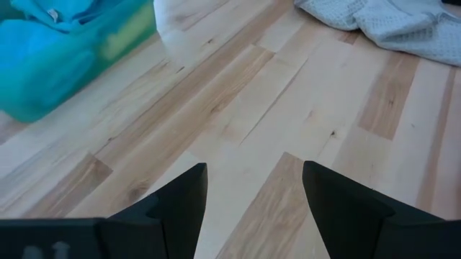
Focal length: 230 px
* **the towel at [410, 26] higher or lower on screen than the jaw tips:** higher
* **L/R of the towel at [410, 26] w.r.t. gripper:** right
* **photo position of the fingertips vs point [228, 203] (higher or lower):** higher
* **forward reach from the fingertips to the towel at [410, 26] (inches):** 10.1
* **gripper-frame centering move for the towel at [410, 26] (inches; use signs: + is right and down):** [9.3, -3.3]
